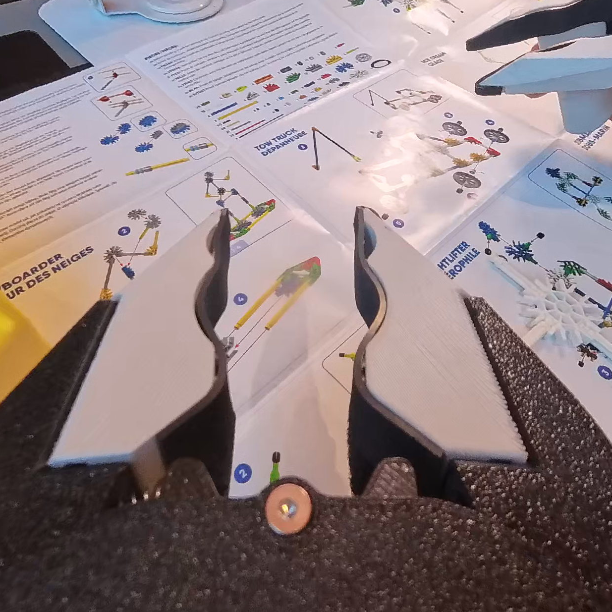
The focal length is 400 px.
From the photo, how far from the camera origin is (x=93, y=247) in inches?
8.49

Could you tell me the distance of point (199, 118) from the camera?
0.898 feet

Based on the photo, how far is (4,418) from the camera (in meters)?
0.069

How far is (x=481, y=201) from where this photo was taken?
0.822 feet

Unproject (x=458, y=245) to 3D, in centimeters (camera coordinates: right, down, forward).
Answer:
(8.9, -3.7, 23.3)

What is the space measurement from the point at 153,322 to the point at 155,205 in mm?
168

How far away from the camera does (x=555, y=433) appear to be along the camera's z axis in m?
0.070

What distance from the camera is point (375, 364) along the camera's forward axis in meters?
0.080

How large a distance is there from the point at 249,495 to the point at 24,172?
0.755 ft

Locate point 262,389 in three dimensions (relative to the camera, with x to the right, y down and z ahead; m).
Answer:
(-0.020, 0.036, 0.185)

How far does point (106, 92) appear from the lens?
280 millimetres

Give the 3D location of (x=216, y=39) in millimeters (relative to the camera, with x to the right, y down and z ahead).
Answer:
(-79, -234, 320)

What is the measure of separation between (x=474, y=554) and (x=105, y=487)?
0.050m

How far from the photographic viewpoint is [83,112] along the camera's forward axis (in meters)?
0.267

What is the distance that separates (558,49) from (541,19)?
0.042m

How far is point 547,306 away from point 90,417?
0.710 ft

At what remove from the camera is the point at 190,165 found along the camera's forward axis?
0.823ft
